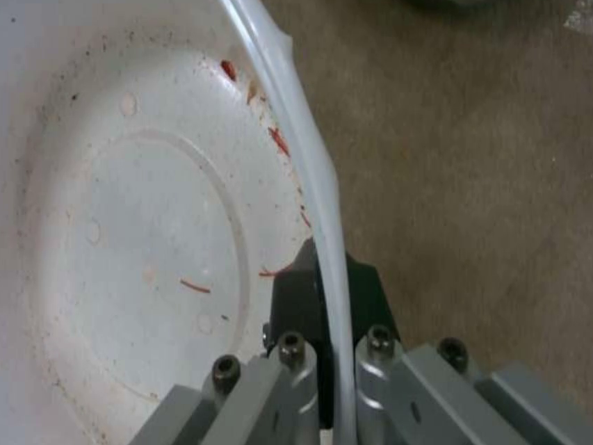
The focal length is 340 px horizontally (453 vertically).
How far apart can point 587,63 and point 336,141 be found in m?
0.428

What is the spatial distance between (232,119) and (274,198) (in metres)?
0.035

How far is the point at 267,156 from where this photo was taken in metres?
0.163

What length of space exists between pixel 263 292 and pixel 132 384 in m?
0.090

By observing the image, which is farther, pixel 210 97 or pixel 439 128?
pixel 439 128

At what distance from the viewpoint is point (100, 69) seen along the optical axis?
0.174 m

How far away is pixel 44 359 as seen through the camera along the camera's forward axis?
0.195 m

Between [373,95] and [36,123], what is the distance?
601mm

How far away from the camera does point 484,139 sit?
2.030 ft

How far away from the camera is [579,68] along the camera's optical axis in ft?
1.839

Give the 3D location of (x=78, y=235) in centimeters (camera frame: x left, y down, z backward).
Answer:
(12.6, 0.6, -19.3)

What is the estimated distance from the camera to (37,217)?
0.632 ft

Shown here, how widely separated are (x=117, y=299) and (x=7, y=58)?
0.106m

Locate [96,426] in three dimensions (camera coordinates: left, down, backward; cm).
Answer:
(11.7, 9.0, -19.4)

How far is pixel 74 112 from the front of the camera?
0.182m

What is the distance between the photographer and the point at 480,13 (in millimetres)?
597

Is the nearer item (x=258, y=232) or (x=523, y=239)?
(x=258, y=232)

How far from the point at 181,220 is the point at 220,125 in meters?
0.044

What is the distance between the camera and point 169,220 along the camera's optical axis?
0.596ft

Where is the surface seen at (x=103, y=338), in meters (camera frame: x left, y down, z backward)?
(0.113, 0.051, -0.194)
